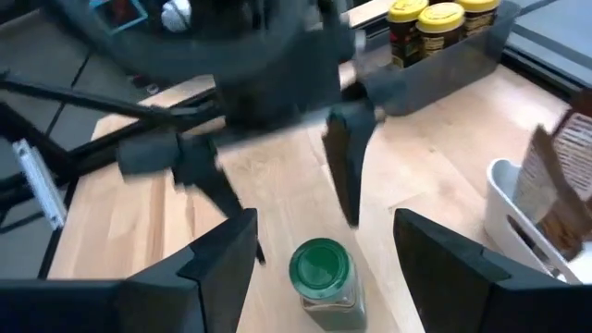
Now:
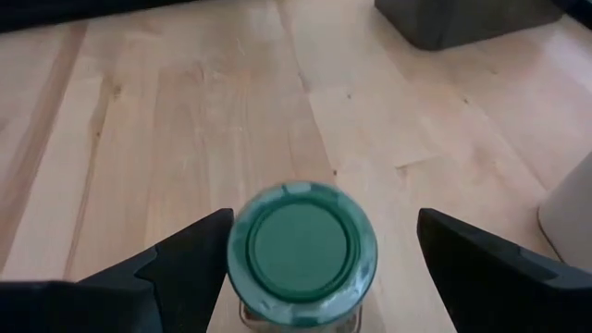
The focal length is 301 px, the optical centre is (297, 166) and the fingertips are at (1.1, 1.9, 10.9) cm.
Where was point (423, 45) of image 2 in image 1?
[396, 114]
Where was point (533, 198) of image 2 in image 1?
[481, 210]
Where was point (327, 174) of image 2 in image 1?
[343, 221]
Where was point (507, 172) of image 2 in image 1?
[463, 196]
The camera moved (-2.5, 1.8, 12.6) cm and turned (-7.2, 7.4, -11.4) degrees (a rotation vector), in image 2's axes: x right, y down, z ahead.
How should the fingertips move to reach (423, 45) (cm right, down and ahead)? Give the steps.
Match in image 1: (396, 114)
Lens distortion: small
With the camera's turn undone = (396, 114) rotated by (7.2, -7.4, 11.4) degrees = (368, 94)
Shift in x = 368 - 423 = -55 px
Pixels from centre = 368 - 297 = 71 px
Depth = (focal length × move right - pixels from centre × move ahead) / shift = (301 × (-2.5) - 71 × 12.6) / (-55) = (-752.5 - 894.6) / (-55) = -1647.1 / (-55) = 29.9 cm
Right of the camera = (x - centre x) × depth / focal length = (423 - 297) × 29.9 / 301 = 12.5 cm
Down from the camera = (y - centre y) × depth / focal length = (45 - 166) × 29.9 / 301 = -12.0 cm
From the fingertips = (right, down, depth) - fingertips = (12.5, -12.0, 29.9) - (1.1, 1.9, 10.9) = (11.4, -13.9, 19.0) cm
Between the fingers? no
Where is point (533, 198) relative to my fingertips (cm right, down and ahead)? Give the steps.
Match in image 1: (481, 210)
Lens distortion: small
With the camera's turn undone = (481, 210) rotated by (7.2, -7.4, 11.4) degrees = (422, 199)
Shift in x = 422 - 533 = -111 px
Pixels from centre = 422 - 297 = 125 px
Depth = (focal length × move right - pixels from centre × move ahead) / shift = (301 × (-2.5) - 125 × 12.6) / (-111) = (-752.5 - 1575) / (-111) = -2327.5 / (-111) = 21.0 cm
Right of the camera = (x - centre x) × depth / focal length = (533 - 297) × 21.0 / 301 = 16.5 cm
Down from the camera = (y - centre y) × depth / focal length = (198 - 166) × 21.0 / 301 = 2.2 cm
From the fingertips = (right, down, depth) - fingertips = (16.5, 2.2, 21.0) - (1.1, 1.9, 10.9) = (15.4, 0.3, 10.1) cm
Between the fingers? no
